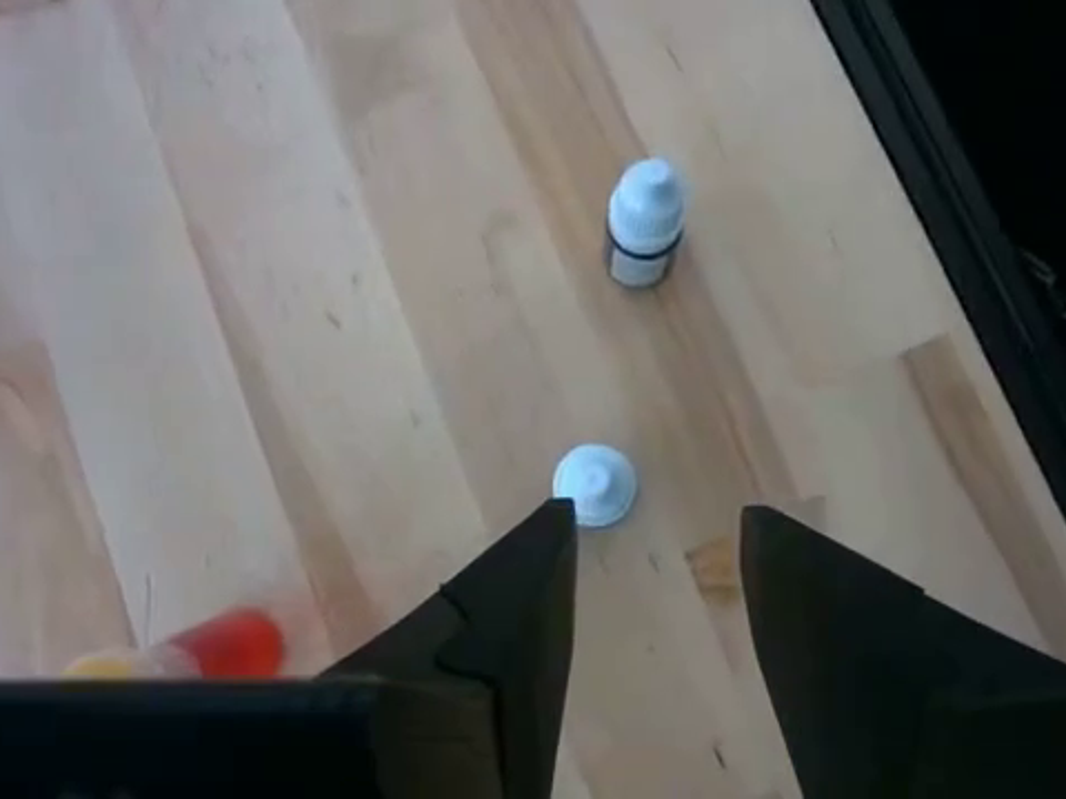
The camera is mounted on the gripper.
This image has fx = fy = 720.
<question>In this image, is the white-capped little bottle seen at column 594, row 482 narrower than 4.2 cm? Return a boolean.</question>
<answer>true</answer>
